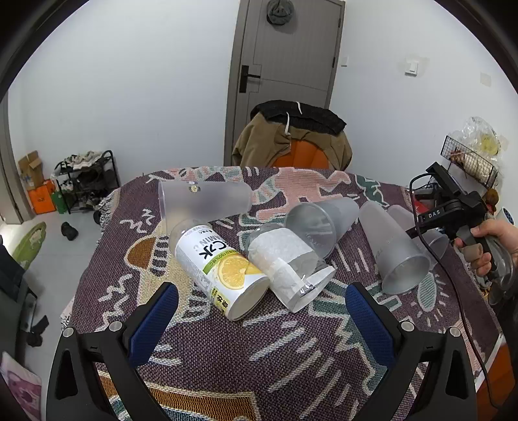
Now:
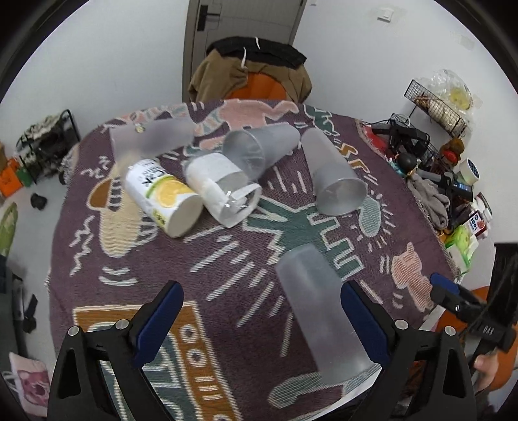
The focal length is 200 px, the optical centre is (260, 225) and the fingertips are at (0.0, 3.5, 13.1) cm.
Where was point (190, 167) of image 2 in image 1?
[254, 241]
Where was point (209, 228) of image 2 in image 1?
[272, 312]
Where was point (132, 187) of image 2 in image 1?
[185, 256]
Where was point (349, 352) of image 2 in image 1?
out of view
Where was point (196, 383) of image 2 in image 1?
out of view
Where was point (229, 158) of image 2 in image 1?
[297, 235]
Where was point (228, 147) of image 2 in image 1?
[291, 221]
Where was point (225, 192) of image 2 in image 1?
[300, 276]
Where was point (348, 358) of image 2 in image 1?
out of view
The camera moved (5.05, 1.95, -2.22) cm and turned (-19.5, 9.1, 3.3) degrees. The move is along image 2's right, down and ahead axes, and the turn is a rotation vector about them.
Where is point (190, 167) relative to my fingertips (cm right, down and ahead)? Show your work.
In image 1: (254, 241)
Lens distortion: too large to triangulate
Depth by eye ≈ 25.1 cm
Right of the camera ≈ -9.6 cm
Down from the camera ≈ -7.8 cm
From the fingertips = (right, down, depth) − fingertips = (-9.6, -7.8, 25.1) − (0.0, 3.5, 13.1) = (-9.6, -11.3, 12.0) cm
Between the fingers? no
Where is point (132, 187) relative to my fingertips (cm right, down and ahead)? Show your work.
In image 1: (185, 256)
Lens distortion: too large to triangulate
Depth by eye ≈ 22.2 cm
Right of the camera ≈ -17.0 cm
Down from the camera ≈ -5.0 cm
From the fingertips = (right, down, depth) − fingertips = (-17.0, -5.0, 22.2) − (0.0, 3.5, 13.1) = (-17.0, -8.5, 9.1) cm
Between the fingers? no
